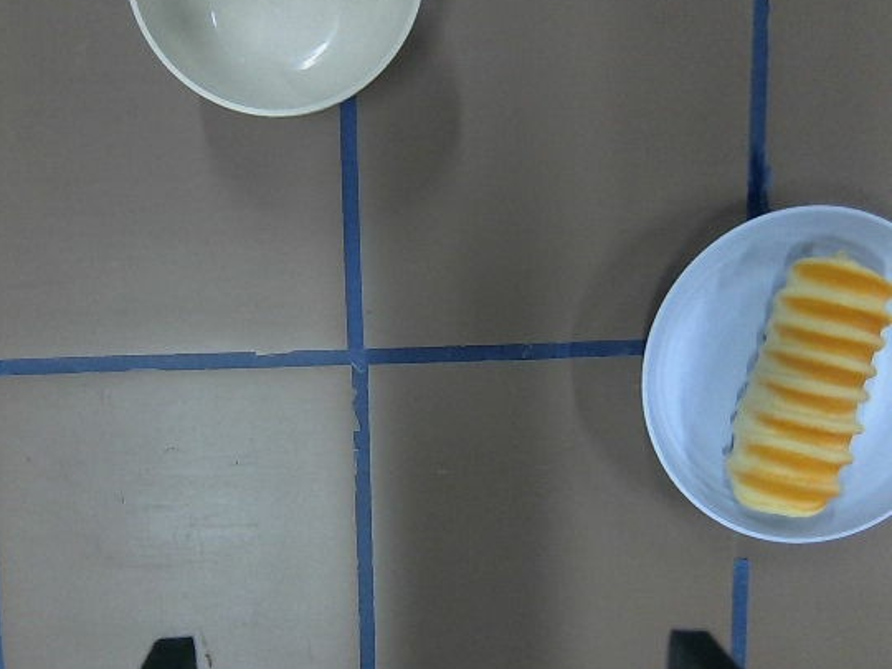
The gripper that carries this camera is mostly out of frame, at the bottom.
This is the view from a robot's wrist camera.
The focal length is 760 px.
Query: Check whether the bread sits less than 150 millimetres away from the jaw tips.
Result: No
